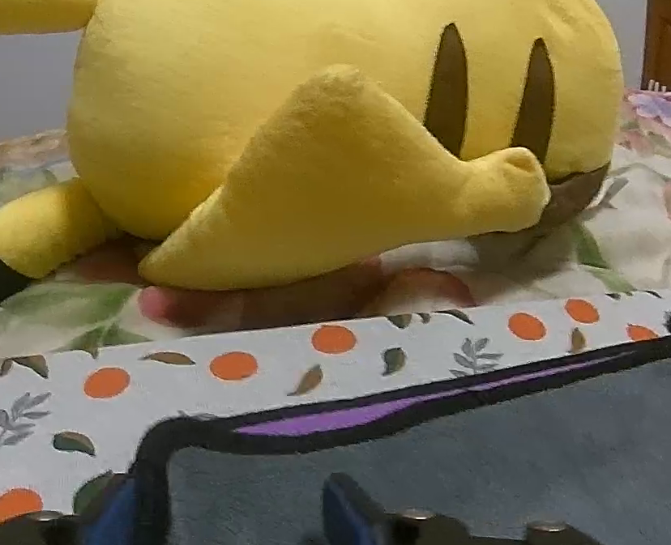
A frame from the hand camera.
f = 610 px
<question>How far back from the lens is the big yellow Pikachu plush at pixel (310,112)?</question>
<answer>24.8 centimetres.</answer>
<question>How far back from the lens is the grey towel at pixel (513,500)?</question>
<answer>18.9 centimetres.</answer>
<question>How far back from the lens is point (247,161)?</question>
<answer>26.7 centimetres.</answer>
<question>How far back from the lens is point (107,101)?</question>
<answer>30.9 centimetres.</answer>
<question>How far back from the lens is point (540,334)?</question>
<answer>29.7 centimetres.</answer>
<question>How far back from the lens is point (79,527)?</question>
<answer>9.6 centimetres.</answer>
